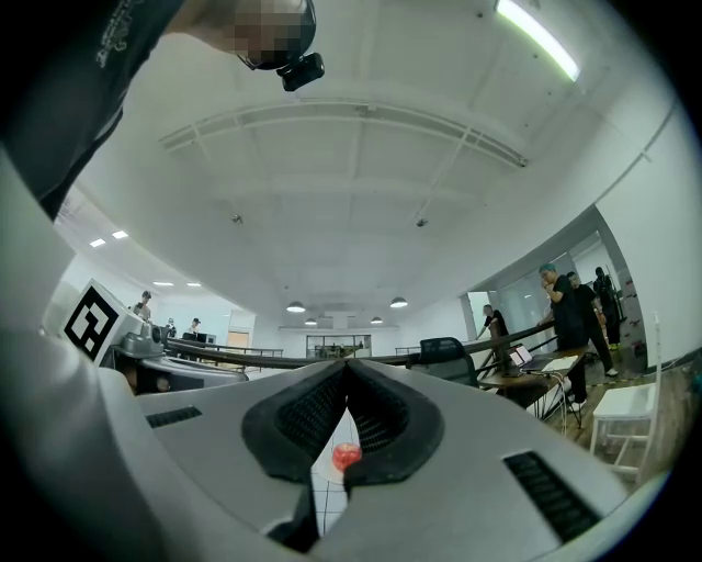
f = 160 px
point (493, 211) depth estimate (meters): 2.4
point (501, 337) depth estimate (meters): 1.1
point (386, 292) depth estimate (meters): 6.0
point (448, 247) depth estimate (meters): 3.7
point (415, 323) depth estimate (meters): 5.7
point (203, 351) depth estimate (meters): 1.0
